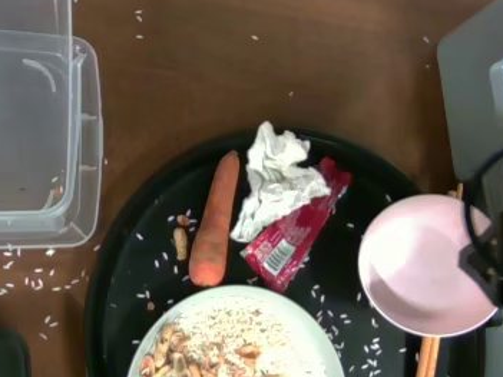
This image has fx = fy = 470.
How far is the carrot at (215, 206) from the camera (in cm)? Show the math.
True size ≈ 11.6 cm
Endpoints: (204, 286), (223, 158)
Apparent size = √((223 − 204)² + (286 − 158)²) = 129 px
Depth = focal length × true size / apparent size = 470 × 11.6 / 129 = 42.3 cm
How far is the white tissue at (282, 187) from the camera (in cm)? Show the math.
True size ≈ 6.4 cm
Endpoints: (249, 181), (321, 196)
Apparent size = √((321 − 249)² + (196 − 181)²) = 74 px
Depth = focal length × true size / apparent size = 470 × 6.4 / 74 = 40.6 cm
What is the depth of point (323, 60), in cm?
48.1
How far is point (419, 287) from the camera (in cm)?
41.9
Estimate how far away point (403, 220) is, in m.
0.42
